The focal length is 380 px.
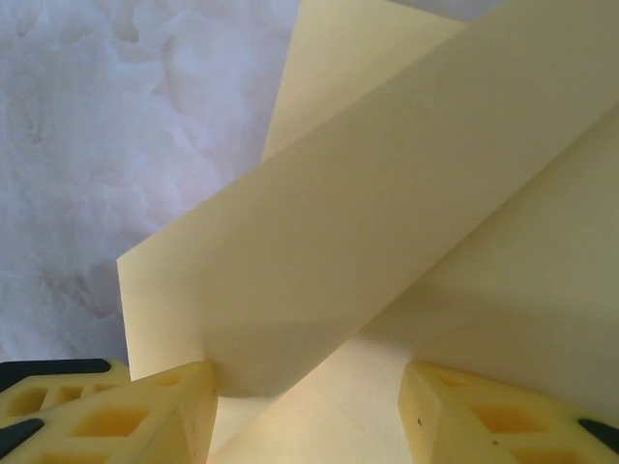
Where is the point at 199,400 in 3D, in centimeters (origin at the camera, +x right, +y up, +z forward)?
(-2.3, -3.5, 8.0)

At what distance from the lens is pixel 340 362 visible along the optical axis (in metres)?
0.100

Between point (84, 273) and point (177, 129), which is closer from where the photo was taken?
point (177, 129)

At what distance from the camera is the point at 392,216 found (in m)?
0.079

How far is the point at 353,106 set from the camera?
0.258ft

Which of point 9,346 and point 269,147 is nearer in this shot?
point 269,147

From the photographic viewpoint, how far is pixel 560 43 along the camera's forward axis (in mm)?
61

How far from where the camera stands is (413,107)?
0.073 metres

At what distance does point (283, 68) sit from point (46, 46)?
118 mm

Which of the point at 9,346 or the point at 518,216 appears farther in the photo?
the point at 9,346

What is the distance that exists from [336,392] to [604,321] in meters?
0.064

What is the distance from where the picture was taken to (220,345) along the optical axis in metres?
0.103

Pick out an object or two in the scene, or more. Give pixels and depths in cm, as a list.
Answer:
- paper (387, 193): 7.9 cm

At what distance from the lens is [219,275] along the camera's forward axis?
0.329ft

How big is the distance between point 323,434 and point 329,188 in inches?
2.86

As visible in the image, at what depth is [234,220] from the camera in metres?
0.096

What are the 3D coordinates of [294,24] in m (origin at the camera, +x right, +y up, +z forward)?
(-0.004, 0.049, 0.088)

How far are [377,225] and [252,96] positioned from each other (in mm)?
49
